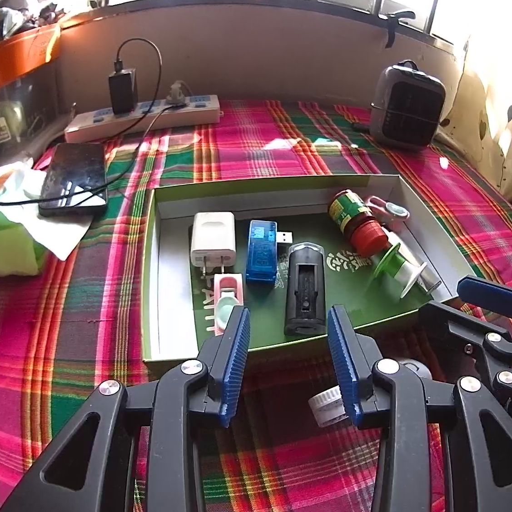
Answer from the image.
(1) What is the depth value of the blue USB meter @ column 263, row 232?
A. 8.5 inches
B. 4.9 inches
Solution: A
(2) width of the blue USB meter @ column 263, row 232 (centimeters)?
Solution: 2.1 centimeters
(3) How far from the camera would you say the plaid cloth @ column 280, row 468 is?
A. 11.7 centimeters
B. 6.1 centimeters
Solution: A
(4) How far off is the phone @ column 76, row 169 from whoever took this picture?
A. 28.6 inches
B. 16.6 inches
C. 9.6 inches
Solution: C
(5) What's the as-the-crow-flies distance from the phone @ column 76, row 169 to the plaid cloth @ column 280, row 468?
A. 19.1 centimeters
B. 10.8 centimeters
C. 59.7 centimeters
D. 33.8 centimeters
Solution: D
